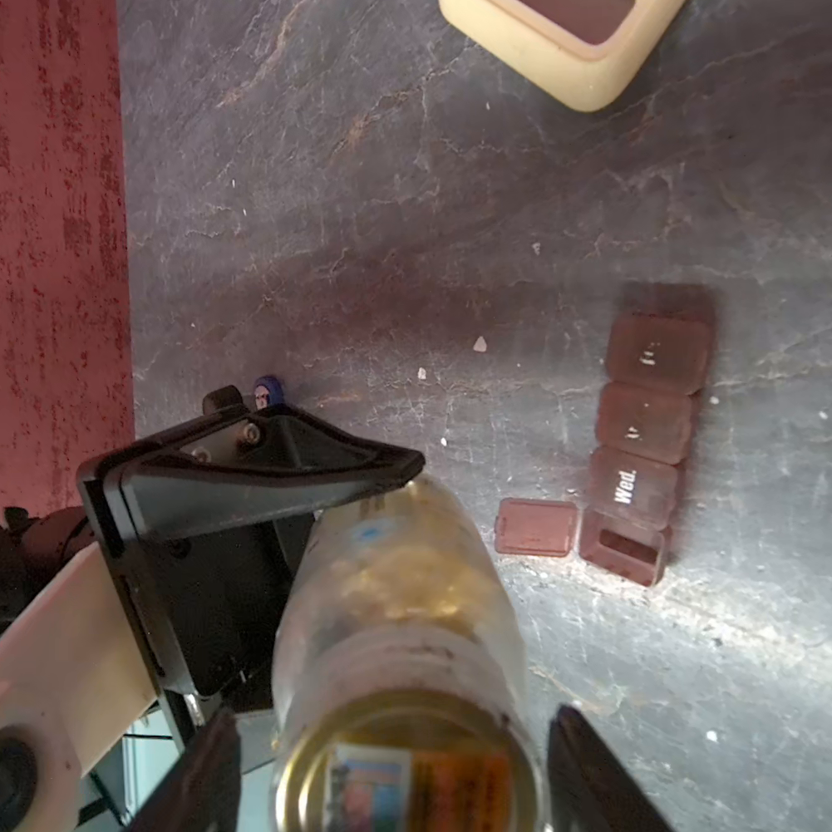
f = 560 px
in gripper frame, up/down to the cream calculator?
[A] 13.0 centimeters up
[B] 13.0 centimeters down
[A] 13.0 centimeters up
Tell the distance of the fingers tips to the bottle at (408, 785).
1.8 centimeters
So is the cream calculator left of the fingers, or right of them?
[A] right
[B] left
[A] right
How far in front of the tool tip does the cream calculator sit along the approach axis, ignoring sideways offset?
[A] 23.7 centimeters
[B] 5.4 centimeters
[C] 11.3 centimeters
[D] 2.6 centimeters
[A] 23.7 centimeters
